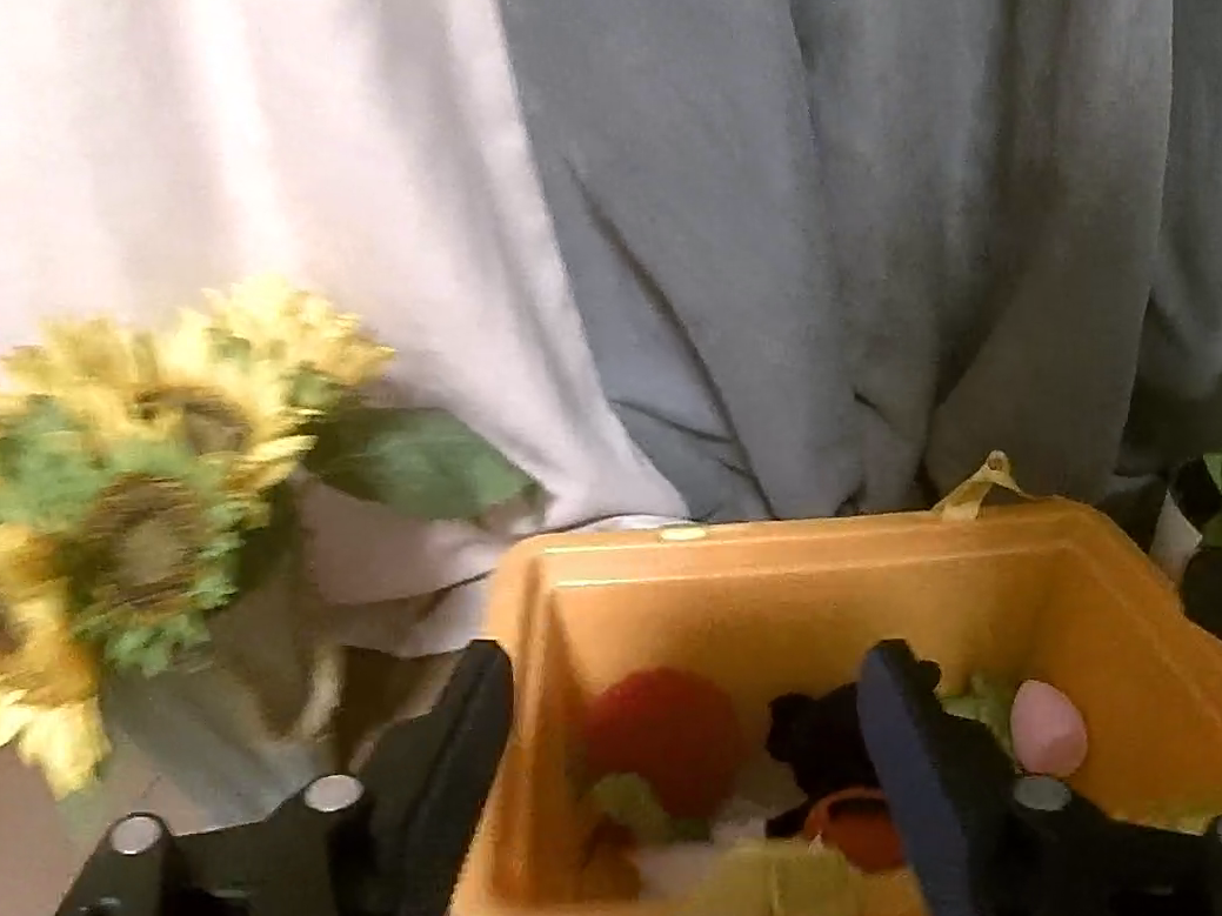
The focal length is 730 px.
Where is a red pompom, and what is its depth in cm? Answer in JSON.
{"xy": [666, 723], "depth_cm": 30.3}
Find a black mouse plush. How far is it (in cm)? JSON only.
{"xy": [815, 739], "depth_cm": 29.8}
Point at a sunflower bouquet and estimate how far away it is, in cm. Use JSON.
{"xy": [64, 526], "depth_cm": 15.6}
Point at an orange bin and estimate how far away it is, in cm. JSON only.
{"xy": [1024, 590], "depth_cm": 33.2}
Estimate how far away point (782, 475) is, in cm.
39.5
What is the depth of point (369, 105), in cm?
26.8
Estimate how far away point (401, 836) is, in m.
0.069
